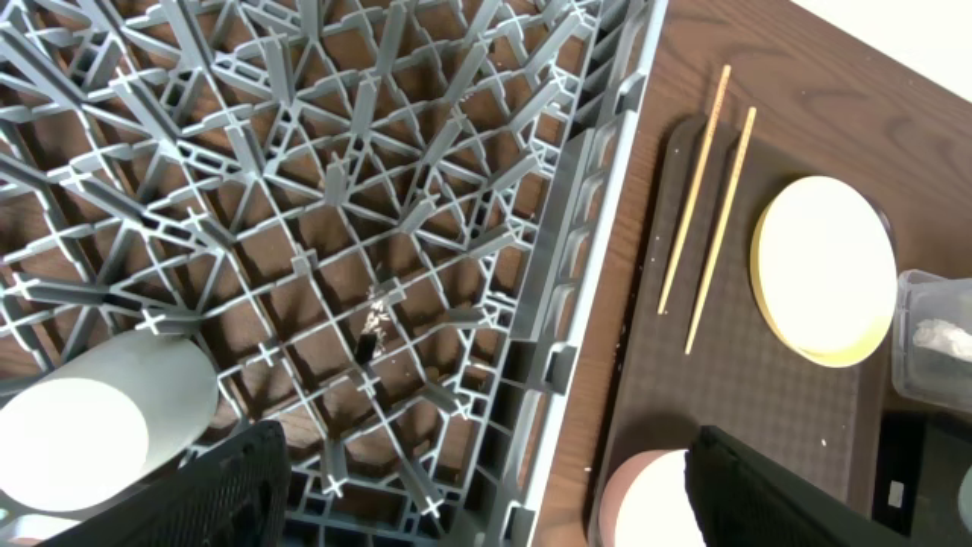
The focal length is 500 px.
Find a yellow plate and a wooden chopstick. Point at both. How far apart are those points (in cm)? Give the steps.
Yellow plate: at (822, 256), depth ≈ 49.1 cm
Wooden chopstick: at (751, 116), depth ≈ 46.4 cm
Difference in the image plane ≈ 15.7 cm
Depth difference = 49.1 − 46.4 = 2.7 cm
Straight-line distance = √(difference in the image plane² + depth difference²) = √(15.7² + 2.7²) = 15.9 cm
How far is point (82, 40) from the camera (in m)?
0.299
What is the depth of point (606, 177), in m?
0.316
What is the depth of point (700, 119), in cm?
46.1
